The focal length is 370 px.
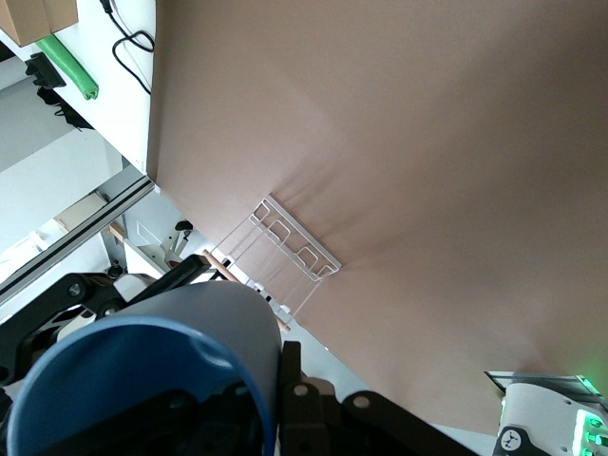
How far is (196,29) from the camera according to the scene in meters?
0.590

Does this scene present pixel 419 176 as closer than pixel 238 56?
Yes

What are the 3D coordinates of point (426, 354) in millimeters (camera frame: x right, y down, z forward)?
(281, 295, 861)

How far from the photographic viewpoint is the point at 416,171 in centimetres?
51.8

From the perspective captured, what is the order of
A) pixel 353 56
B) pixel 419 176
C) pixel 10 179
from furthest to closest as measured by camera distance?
pixel 10 179 > pixel 419 176 > pixel 353 56

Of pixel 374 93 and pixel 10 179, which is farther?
pixel 10 179

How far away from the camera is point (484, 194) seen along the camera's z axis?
1.563 feet

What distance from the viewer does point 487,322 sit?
0.644 meters

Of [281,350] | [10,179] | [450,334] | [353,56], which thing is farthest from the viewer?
[10,179]

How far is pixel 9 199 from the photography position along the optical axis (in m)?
2.239

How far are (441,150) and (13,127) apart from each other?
99.34 inches

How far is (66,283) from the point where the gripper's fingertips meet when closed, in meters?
0.168

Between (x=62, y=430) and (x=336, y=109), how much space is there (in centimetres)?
48.6

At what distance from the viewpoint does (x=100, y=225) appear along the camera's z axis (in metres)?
1.040

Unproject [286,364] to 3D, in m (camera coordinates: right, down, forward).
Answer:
(-0.007, 0.050, 0.136)

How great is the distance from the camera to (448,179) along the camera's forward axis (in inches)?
19.45

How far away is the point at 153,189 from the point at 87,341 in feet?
3.648

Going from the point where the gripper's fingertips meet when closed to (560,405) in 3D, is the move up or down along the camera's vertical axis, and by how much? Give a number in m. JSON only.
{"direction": "down", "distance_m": 0.245}

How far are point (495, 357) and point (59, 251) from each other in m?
1.088

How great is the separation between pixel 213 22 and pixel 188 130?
306 millimetres

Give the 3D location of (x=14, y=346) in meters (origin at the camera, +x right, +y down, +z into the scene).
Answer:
(-0.184, 0.074, 0.230)

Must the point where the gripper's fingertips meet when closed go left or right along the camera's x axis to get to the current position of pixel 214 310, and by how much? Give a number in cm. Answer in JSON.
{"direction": "left", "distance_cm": 2.1}

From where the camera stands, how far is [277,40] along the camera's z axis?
50.9cm

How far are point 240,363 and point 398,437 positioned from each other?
47 mm

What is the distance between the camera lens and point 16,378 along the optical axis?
0.224 m

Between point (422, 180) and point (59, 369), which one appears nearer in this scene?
point (59, 369)

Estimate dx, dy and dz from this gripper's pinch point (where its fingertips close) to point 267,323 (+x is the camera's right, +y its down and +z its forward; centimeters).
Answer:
(-0.5, -2.1, -1.3)
